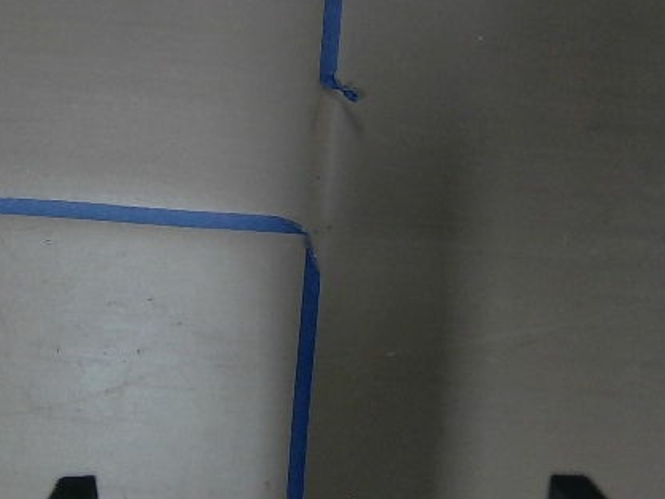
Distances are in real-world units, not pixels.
From the spot at pixel (635, 243) to the spot at pixel (19, 210) it is 14.5 inches.
From the spot at pixel (132, 336) to the spot at pixel (120, 491) it is 4.0 inches.
From the spot at pixel (199, 96) to the spot at pixel (451, 65) it is 5.8 inches.
Along the camera's viewing axis, the spot at pixel (19, 210) is 16.8 inches out.
The spot at pixel (451, 65) sits 17.0 inches from the camera.
